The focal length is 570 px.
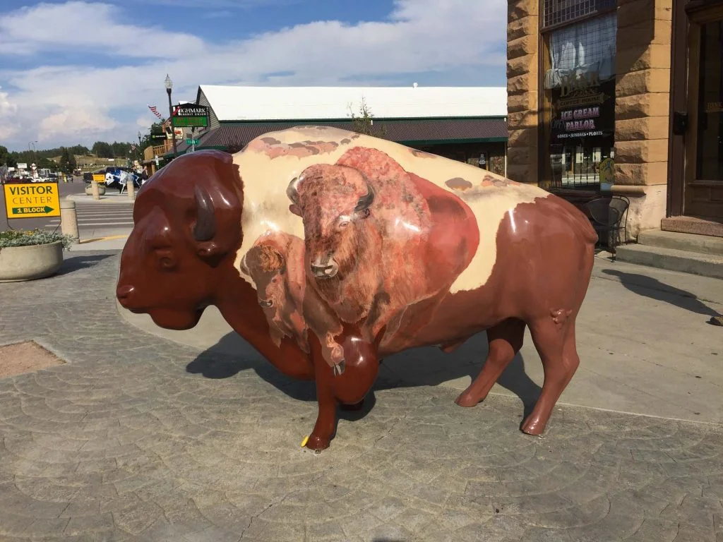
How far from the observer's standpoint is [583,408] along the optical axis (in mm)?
3867

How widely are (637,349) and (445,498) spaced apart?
2961mm

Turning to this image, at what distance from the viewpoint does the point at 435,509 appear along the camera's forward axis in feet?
9.02

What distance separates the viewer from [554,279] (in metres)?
3.18

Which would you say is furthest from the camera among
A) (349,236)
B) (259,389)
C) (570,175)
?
(570,175)

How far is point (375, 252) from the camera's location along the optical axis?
2943 millimetres

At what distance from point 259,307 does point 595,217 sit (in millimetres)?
7315

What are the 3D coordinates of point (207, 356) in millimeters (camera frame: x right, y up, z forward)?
(-1423, -789, 5289)

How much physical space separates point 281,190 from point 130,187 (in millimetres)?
34526

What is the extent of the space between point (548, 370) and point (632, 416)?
768mm

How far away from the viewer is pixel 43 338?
5977 mm

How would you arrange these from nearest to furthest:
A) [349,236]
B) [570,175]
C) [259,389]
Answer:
[349,236] < [259,389] < [570,175]

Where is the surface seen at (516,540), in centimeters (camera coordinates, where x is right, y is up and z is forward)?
(68, -118, 250)

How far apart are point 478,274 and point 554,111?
849 centimetres

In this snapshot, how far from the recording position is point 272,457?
333 cm

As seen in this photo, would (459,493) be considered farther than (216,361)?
No

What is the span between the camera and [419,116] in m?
28.5

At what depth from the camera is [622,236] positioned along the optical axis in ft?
29.6

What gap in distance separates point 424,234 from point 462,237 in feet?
0.75

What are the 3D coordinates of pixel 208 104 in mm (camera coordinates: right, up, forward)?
(-7417, 8068, 27688)

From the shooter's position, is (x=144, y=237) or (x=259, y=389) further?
(x=259, y=389)

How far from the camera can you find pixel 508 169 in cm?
1167

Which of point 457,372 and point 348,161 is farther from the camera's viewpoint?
point 457,372
